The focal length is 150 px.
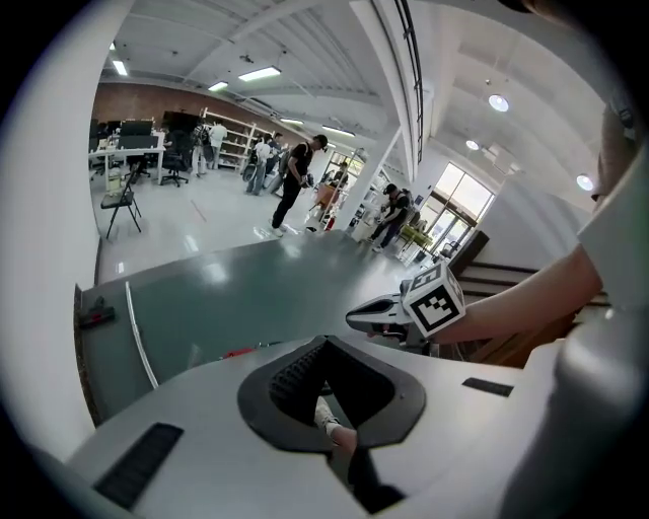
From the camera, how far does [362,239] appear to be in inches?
128.23

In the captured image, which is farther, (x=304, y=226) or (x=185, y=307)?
(x=304, y=226)

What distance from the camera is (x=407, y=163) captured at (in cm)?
393.8

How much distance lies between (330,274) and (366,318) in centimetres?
144.9

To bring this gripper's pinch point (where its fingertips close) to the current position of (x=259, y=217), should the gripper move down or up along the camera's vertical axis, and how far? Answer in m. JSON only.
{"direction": "up", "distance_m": 0.908}

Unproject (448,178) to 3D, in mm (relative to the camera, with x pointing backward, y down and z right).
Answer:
(-5537, -3874, 5810)

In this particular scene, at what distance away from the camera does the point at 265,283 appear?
1193 millimetres

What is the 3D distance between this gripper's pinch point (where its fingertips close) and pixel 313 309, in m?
1.15

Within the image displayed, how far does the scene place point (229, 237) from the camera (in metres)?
1.94

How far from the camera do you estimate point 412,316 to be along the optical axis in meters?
0.20

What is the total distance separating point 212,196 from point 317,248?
265.6 cm

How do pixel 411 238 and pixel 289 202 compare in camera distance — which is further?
pixel 411 238

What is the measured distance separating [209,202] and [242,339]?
2.90 metres

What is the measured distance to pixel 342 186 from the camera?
3.73 m

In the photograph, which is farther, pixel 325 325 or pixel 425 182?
pixel 425 182

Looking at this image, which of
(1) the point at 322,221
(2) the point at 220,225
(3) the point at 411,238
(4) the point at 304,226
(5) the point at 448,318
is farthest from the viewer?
(3) the point at 411,238

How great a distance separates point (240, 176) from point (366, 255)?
206.61 inches

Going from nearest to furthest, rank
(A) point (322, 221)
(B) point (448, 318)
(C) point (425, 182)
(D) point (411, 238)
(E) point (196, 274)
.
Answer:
(B) point (448, 318), (E) point (196, 274), (A) point (322, 221), (D) point (411, 238), (C) point (425, 182)

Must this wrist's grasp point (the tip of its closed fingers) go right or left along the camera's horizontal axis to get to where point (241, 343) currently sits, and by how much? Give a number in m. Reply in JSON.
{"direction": "left", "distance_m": 0.484}

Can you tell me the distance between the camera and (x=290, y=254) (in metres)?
1.68

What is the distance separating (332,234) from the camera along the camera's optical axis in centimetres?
280.6

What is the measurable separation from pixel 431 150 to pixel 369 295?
8.06 m

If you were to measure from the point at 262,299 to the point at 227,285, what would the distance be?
27.7 centimetres

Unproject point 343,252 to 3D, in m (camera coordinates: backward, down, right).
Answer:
(-2.346, -0.127, 0.283)

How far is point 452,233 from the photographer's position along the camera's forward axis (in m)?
5.89

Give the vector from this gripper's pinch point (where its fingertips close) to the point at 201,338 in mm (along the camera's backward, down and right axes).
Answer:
(-548, 371, -689)

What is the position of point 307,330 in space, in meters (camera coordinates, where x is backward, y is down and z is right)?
(-1.021, 0.492, -0.120)
